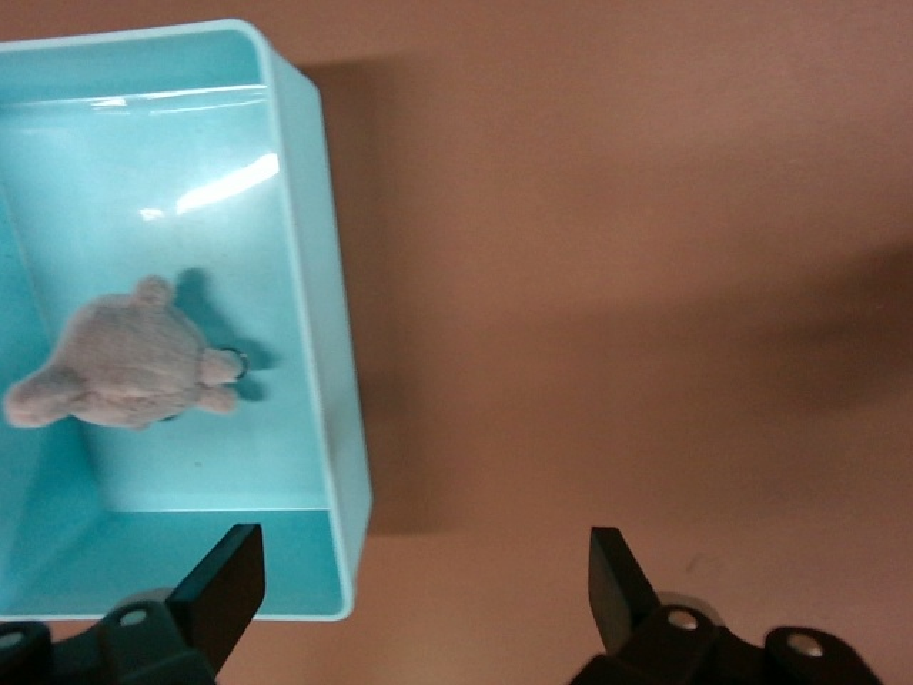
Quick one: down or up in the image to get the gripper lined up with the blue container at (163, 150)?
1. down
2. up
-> 2. up
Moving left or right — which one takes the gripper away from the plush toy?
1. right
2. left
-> 1. right
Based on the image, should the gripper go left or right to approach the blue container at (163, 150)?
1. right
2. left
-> 2. left
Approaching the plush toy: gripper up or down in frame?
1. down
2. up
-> 2. up
